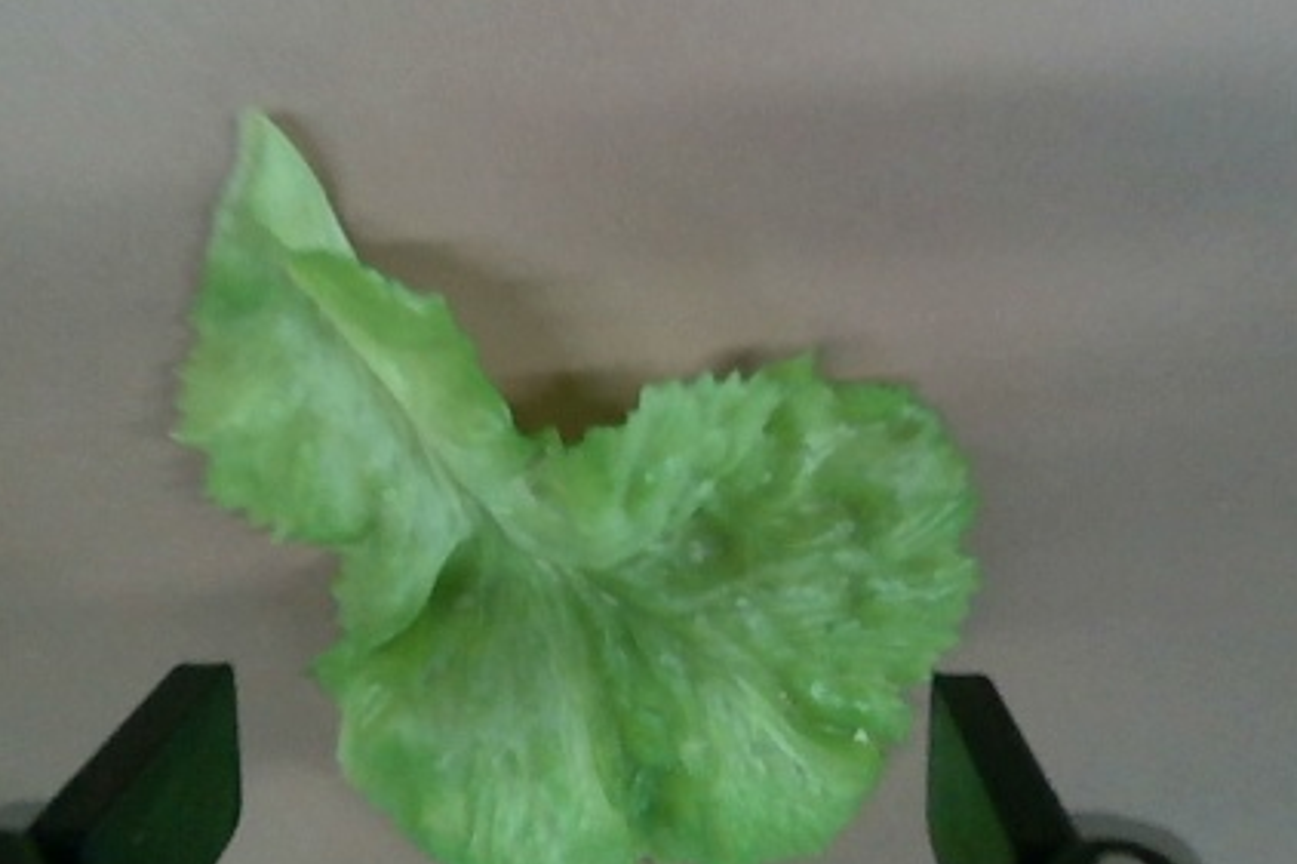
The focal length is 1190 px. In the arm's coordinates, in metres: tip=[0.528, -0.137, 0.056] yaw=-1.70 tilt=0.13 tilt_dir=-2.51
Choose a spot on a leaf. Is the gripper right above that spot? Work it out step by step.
Leaf: at (640, 644)
Spot straight below the gripper: (583, 550)
Offset right in the image: about 0.010 m
Offset up in the image: about -0.022 m
Image right, in the arm's axes = (cos(yaw), sin(yaw)) = (cos(-1.70), sin(-1.70)) = (-0.129, -0.992)
Image up, in the arm's axes = (-sin(yaw), cos(yaw)) = (0.992, -0.129)
Move = offset right * image right + offset up * image up = 0.010 * (-0.129, -0.992) + (-0.022) * (0.992, -0.129) = (-0.023, -0.007) m
New position = tip + move = (0.528, -0.137) + (-0.023, -0.007) = (0.505, -0.144) m
Distance to move = sqrt((-0.023)^2 + (-0.007)^2) = 0.024 m
Lined up (within 0.02 m)? 0.024 >= 0.02, so no
